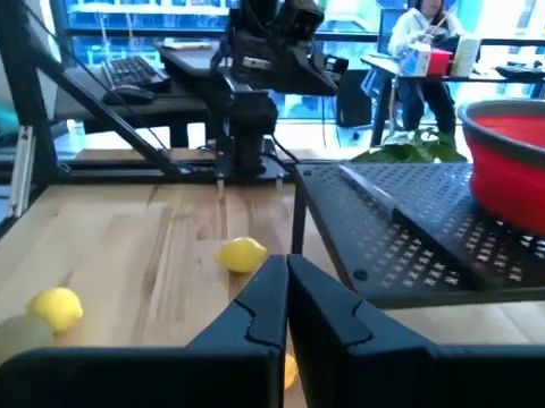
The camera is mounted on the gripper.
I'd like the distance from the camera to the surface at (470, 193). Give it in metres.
That's 0.376 m.
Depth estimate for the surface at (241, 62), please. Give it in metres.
The surface at (241, 62) sits about 0.436 m away.
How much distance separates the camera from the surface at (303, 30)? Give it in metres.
I'd say 0.484 m.
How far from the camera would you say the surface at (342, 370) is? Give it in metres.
Around 0.059 m.
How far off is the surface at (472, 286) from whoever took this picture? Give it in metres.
It's 0.250 m away.
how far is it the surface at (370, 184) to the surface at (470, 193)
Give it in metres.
That's roughly 0.098 m.
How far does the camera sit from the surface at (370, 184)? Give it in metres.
That's 0.383 m.
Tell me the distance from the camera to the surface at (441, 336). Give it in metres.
It's roughly 0.391 m from the lens.
